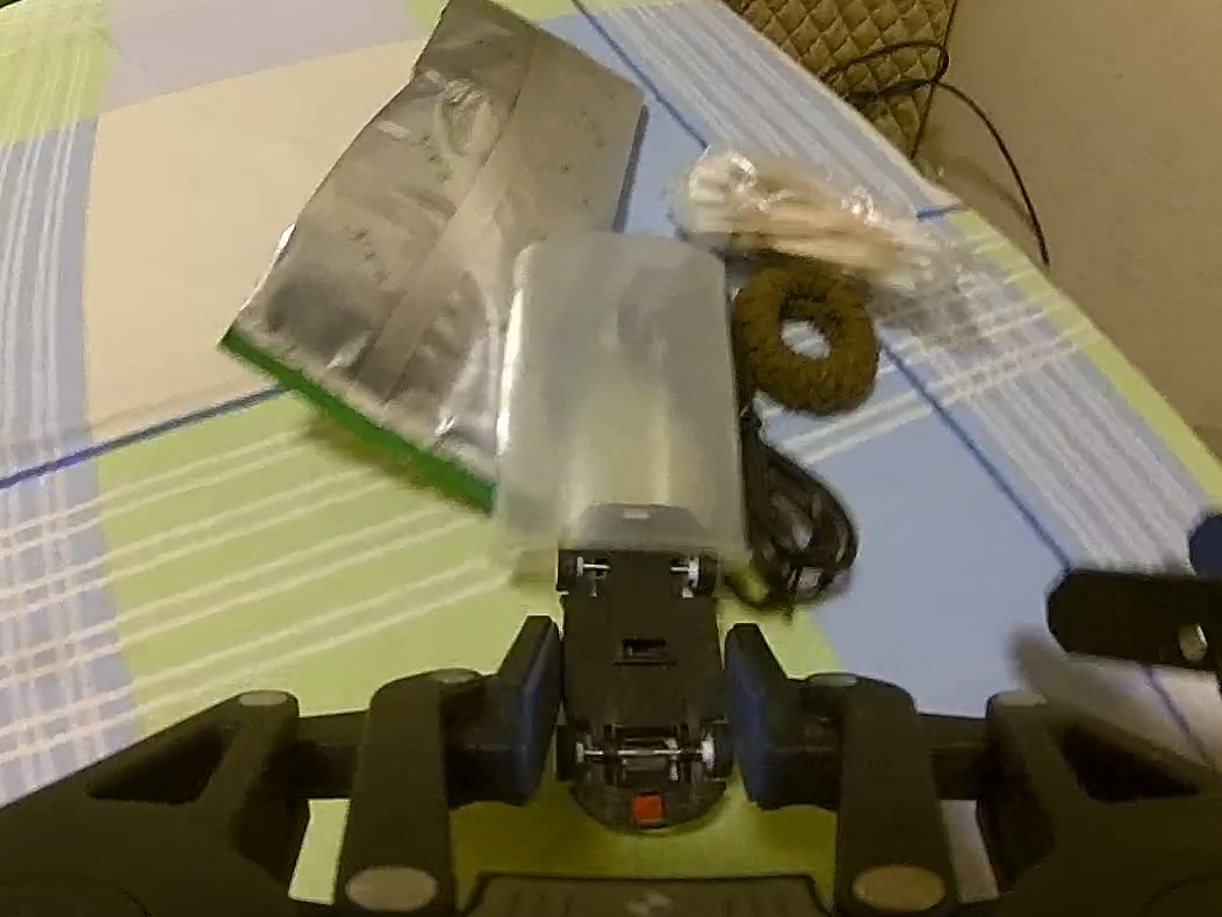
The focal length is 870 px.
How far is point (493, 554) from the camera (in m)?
0.193
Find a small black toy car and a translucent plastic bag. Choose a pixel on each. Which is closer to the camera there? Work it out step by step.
Small black toy car: at (644, 717), depth ≈ 14.4 cm
Translucent plastic bag: at (618, 392), depth ≈ 18.8 cm
Depths: 14.4 < 18.8
Closer to the camera: small black toy car
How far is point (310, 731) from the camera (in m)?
0.094
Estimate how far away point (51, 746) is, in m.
0.144
